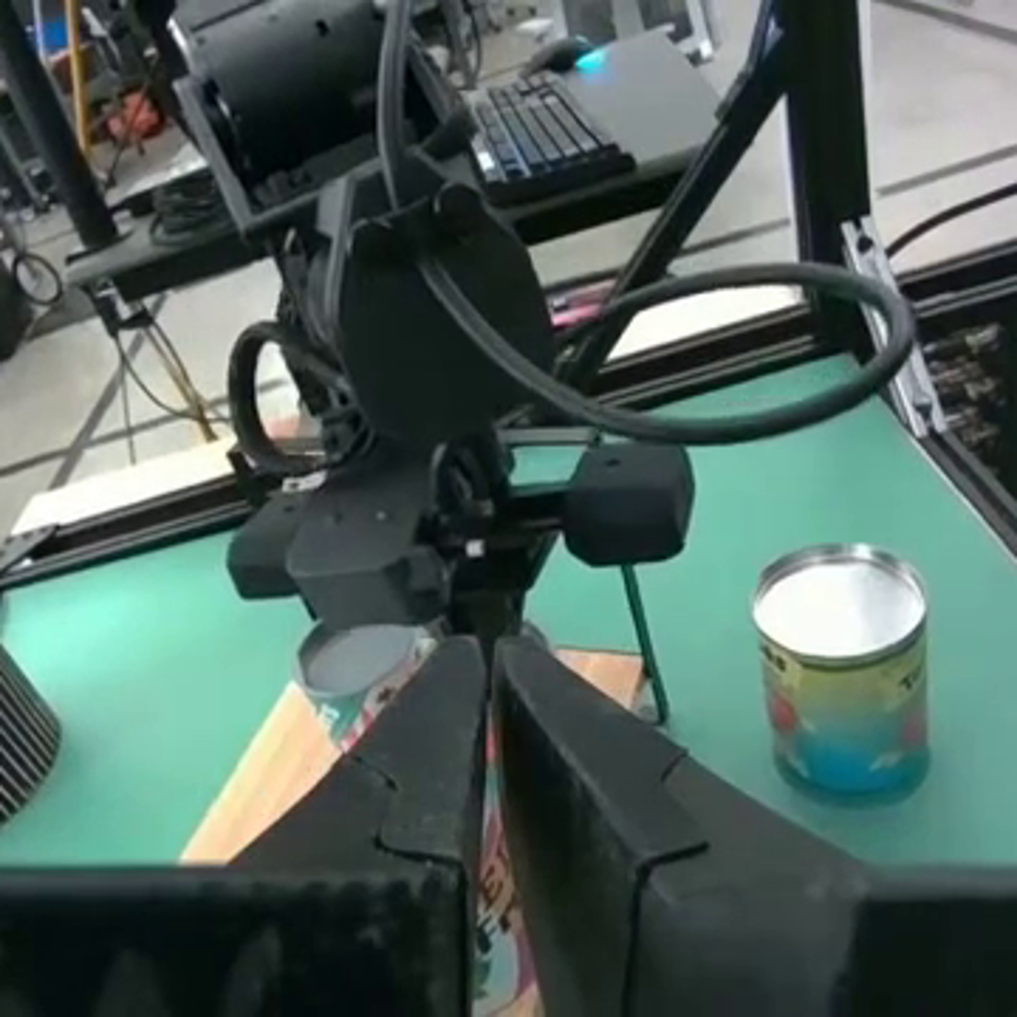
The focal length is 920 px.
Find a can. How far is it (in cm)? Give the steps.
Position in the image: (837, 597)
Opposite edges: (837, 546), (842, 794)
Apparent span = √((842 - 837)² + (794 - 546)²) = 248 px
True span ≈ 10.9 cm
Depth = focal length × true span / apparent span = 920 × 10.9 / 248 = 40.4 cm
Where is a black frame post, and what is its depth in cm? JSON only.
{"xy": [21, 80], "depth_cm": 101.7}
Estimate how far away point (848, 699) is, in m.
0.362
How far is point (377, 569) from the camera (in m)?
0.290
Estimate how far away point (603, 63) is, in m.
1.266
